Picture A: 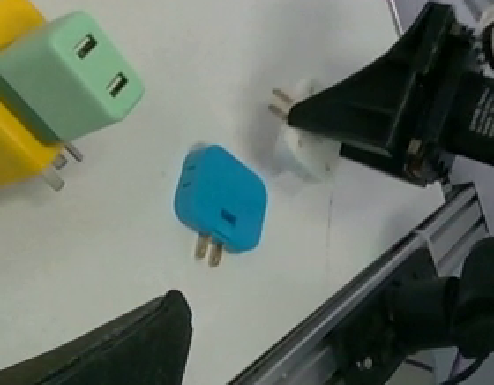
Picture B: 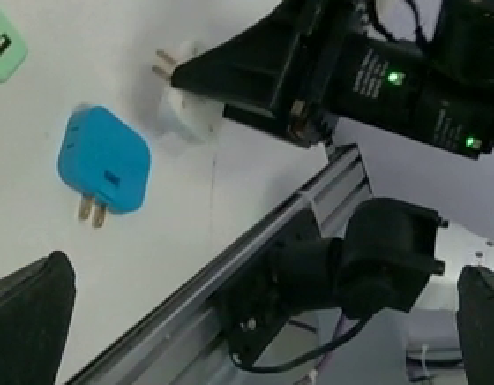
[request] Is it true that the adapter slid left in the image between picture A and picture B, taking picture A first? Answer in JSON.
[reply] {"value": "yes"}
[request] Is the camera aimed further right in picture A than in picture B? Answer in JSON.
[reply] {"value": "no"}
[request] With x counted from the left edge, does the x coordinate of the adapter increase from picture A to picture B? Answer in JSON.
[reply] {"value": "no"}
